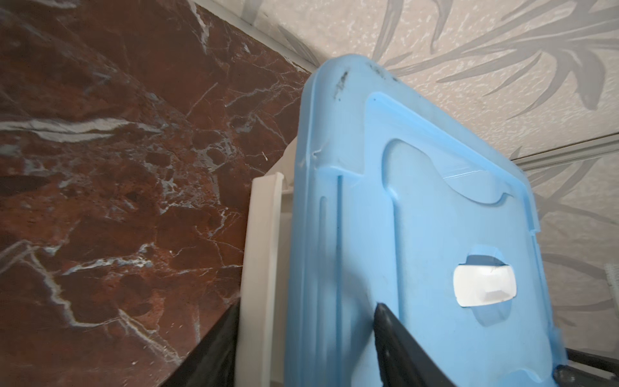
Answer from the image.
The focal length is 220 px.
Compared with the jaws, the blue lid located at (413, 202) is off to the right.
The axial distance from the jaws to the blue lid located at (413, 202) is 2.0 in.
